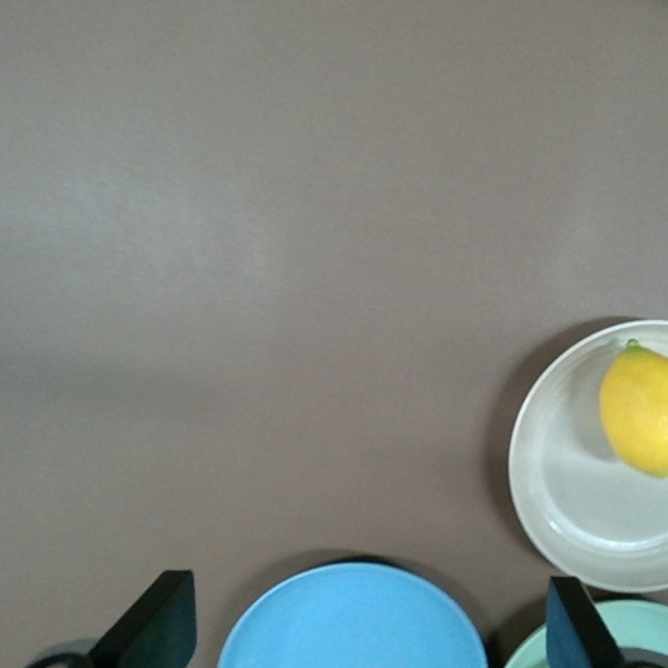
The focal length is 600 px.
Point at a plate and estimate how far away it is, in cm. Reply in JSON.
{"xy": [623, 529], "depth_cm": 44.5}
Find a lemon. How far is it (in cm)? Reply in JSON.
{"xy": [654, 418], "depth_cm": 37.6}
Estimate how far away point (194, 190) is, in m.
0.407
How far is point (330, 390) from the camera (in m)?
0.430
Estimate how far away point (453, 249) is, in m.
0.421
